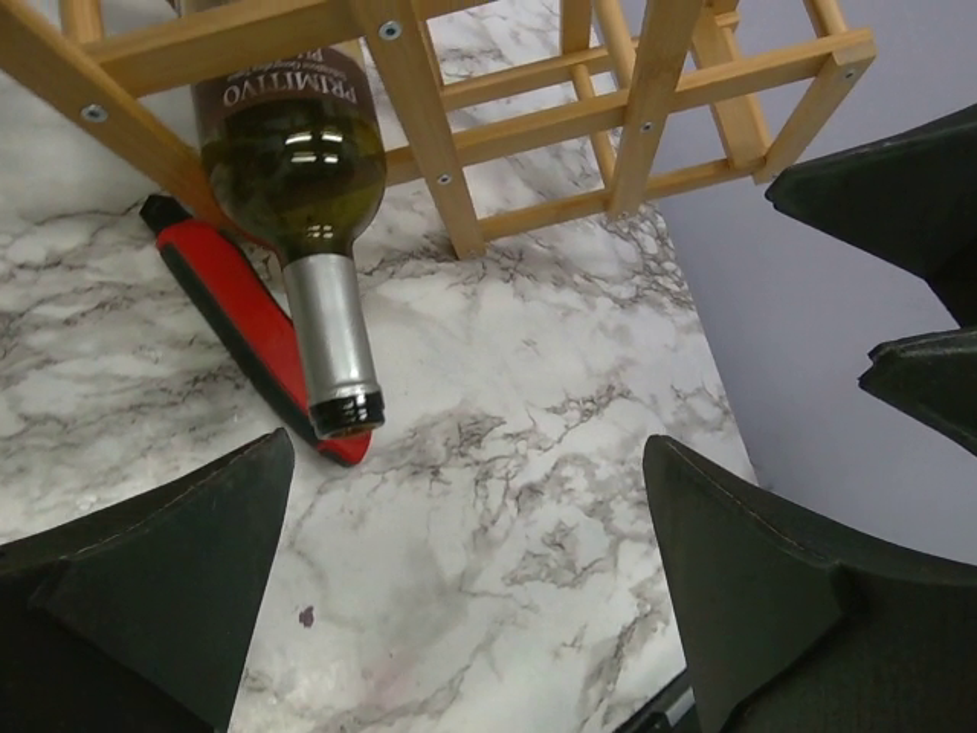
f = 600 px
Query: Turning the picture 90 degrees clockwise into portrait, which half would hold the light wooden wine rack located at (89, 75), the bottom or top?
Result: Top.
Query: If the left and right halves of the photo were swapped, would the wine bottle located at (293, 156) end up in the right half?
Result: Yes.
